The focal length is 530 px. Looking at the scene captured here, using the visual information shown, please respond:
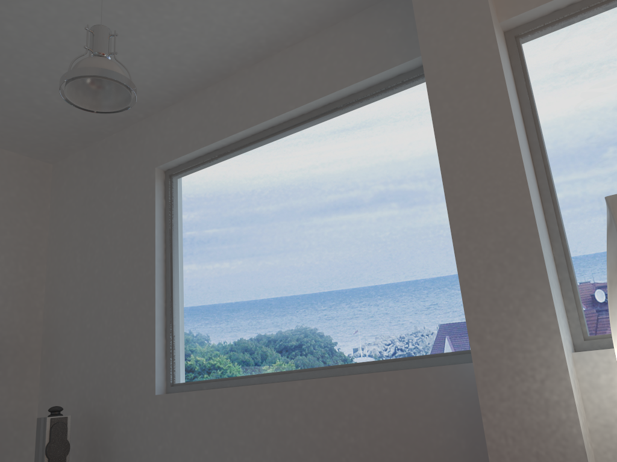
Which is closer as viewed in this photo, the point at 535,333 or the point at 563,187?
the point at 535,333

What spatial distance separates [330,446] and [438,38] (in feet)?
7.73

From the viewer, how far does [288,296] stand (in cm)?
356

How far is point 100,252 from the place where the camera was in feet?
15.1

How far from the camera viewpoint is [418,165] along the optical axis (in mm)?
3216

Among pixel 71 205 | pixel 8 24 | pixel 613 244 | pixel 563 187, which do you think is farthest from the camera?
pixel 71 205

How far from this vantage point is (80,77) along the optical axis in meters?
2.65

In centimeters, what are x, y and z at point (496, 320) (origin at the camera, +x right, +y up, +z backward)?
(87, -41, -247)

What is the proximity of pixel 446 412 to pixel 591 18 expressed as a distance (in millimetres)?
2204

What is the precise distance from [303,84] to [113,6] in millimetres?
1286

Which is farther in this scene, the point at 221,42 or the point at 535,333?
the point at 221,42

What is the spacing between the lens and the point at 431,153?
3.19 meters

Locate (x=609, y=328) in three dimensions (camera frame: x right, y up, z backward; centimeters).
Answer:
(141, -46, -250)

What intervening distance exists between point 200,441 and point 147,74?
2.66 meters

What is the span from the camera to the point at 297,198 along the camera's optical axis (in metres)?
3.68

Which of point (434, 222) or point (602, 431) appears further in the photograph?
point (434, 222)

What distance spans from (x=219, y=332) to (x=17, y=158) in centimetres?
279

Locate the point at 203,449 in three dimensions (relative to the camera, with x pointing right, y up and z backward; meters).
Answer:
(-0.69, -1.45, -3.54)

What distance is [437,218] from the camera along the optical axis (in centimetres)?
308

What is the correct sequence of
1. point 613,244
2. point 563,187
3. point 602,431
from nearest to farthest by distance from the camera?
point 613,244 → point 602,431 → point 563,187

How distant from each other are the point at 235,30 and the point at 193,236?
1566mm

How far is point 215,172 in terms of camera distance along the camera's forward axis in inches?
165

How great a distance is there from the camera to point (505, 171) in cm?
259
